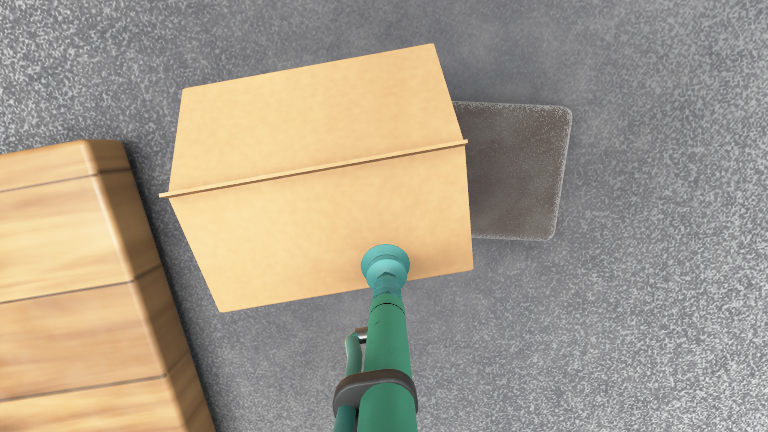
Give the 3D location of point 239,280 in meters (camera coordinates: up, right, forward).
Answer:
(-0.043, -0.096, 0.226)

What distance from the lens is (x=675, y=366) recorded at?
1.641ft

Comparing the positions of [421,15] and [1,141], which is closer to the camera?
[421,15]

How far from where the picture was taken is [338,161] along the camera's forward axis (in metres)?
0.20

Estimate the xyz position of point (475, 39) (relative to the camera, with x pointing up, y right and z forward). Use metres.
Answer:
(0.213, 0.111, 0.411)

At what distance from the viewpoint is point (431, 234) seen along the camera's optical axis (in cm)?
22.0

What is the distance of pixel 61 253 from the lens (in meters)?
0.40

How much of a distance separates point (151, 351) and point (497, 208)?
468 millimetres

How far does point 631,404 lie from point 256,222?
0.61 metres

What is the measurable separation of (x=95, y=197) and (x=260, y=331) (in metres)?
0.26

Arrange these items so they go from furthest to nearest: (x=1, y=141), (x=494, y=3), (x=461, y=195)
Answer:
(x=1, y=141)
(x=494, y=3)
(x=461, y=195)

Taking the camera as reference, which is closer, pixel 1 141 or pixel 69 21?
pixel 69 21

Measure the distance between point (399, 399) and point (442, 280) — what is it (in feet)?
1.26

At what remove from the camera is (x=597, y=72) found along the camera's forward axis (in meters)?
0.42

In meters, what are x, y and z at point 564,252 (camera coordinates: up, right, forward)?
(-0.050, 0.247, 0.466)

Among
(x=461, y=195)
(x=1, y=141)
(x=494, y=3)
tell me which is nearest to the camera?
(x=461, y=195)

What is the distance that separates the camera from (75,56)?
1.378 feet

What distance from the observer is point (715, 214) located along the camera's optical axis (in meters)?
0.45

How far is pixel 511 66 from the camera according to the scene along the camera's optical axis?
1.368ft

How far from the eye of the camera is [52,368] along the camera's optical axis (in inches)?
17.01

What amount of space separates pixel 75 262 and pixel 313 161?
1.276ft

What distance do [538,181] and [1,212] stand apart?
62.9 cm
